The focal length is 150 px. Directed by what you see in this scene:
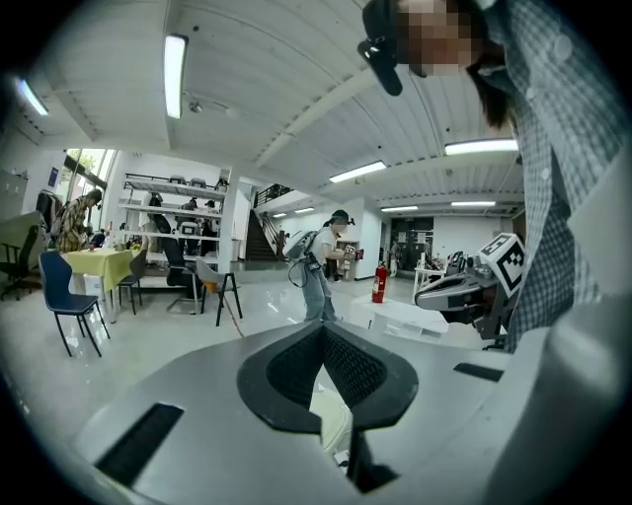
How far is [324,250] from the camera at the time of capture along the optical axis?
1.55m

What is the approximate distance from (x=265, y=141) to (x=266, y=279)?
10.257ft

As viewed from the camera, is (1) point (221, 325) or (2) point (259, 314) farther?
(2) point (259, 314)

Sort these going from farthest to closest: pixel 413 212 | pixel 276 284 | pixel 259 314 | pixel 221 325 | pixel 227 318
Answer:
1. pixel 413 212
2. pixel 276 284
3. pixel 259 314
4. pixel 227 318
5. pixel 221 325

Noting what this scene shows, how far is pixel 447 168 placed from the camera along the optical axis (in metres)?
2.07

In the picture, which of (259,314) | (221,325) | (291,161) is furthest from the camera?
(291,161)

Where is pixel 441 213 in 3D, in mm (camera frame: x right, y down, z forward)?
(4658, -1433, 4618)

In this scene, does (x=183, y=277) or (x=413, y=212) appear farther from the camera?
(x=413, y=212)

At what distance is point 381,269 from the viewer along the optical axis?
1.65 m

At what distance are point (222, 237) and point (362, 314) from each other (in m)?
2.83

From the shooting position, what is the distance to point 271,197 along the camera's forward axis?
6.33 m

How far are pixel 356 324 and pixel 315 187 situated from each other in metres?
4.03

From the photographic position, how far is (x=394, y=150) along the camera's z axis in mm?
2268

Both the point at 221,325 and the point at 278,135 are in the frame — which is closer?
the point at 221,325

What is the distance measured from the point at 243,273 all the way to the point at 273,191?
4268mm

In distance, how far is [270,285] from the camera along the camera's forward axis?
134.68 inches

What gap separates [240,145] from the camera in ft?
7.92

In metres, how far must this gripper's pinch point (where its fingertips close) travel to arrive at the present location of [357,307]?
1.68

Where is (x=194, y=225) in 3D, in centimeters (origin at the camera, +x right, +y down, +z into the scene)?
(-223.7, -46.7, 220.4)

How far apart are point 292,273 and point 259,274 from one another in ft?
3.46

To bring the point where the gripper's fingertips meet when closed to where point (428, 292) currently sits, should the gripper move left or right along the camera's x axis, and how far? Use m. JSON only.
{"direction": "right", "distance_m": 0.180}

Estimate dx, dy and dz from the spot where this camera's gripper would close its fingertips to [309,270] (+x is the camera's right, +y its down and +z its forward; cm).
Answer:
(-10.8, 16.1, 151.1)

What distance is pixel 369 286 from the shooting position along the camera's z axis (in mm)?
4217

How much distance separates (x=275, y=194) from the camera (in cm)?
611.6

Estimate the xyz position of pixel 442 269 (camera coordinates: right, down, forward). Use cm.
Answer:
(251.4, 37.6, 250.2)

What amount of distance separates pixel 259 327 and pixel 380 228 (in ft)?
17.93

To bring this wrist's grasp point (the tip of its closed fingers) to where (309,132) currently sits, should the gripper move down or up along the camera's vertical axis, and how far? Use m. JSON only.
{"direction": "up", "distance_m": 2.056}
